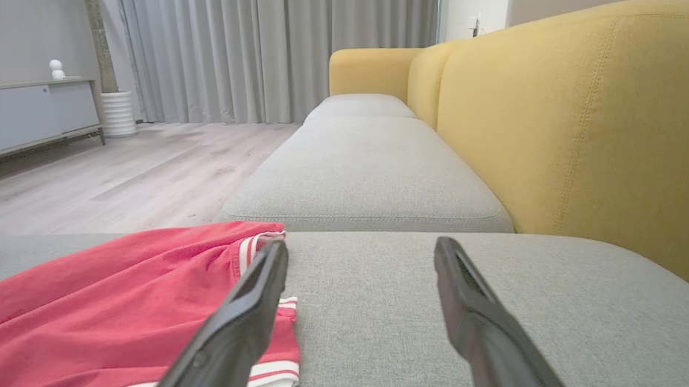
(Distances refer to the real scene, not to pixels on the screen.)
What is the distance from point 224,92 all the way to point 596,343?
3.884 meters

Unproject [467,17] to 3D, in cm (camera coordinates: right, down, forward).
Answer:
(77.2, -110.2, 233.4)

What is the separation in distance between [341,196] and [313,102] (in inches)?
125.86

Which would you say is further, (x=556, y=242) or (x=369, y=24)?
(x=369, y=24)

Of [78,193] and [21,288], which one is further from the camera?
[78,193]

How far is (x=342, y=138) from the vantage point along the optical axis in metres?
1.073

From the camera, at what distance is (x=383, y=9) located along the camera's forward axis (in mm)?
3427

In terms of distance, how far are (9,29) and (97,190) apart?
1.550m

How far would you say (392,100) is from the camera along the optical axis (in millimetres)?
2331

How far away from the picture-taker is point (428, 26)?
3.437 m

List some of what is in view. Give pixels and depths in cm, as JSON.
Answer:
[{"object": "yellow upholstered backrest", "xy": [608, 117], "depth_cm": 51.5}]

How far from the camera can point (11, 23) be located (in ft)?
8.069

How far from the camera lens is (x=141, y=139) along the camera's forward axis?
3047 millimetres

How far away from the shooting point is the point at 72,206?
1.629 m

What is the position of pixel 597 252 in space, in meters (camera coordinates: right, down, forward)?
(0.311, 0.073, 0.429)

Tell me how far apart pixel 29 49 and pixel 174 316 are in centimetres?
329.5

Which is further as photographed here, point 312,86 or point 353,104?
point 312,86

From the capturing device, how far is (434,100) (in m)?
1.672
